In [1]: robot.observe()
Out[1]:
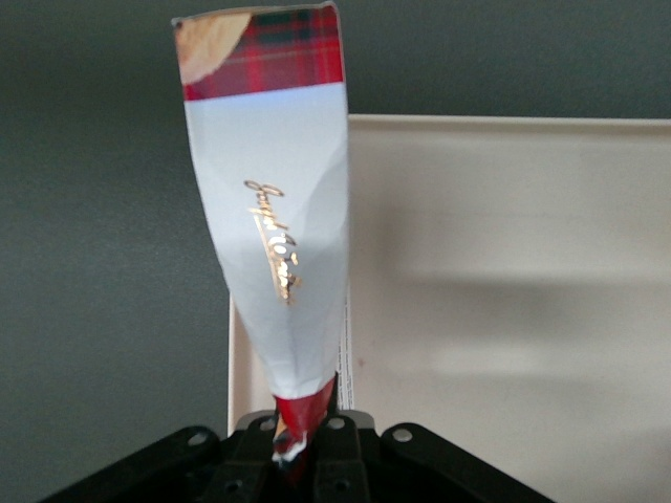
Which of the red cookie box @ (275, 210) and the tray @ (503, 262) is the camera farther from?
tray
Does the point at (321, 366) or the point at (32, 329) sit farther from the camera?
point at (32, 329)
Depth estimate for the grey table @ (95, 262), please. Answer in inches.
8.7
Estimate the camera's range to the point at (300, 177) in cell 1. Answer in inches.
3.6
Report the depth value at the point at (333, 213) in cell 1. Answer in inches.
3.8
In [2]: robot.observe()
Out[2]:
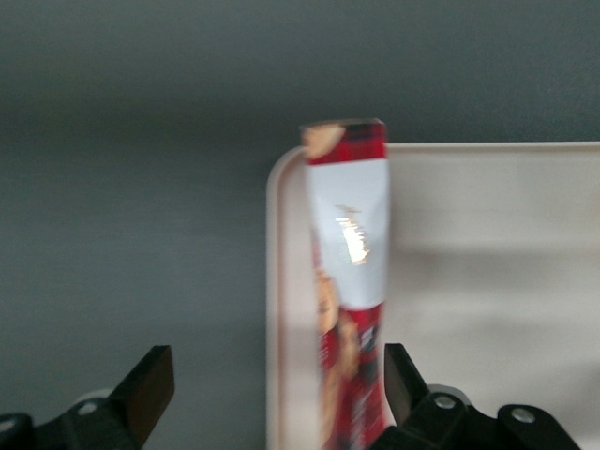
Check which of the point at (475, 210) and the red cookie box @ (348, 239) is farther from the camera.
point at (475, 210)
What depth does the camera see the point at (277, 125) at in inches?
10.6
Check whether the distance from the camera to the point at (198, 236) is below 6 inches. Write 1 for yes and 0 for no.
0
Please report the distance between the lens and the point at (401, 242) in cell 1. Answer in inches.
8.5
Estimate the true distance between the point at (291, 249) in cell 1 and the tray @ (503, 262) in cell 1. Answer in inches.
6.1
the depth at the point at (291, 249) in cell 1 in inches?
3.7
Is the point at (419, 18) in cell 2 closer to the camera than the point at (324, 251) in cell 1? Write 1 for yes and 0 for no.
0
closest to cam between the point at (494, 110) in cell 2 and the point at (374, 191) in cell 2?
point at (374, 191) in cell 2
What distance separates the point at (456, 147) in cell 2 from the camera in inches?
10.3
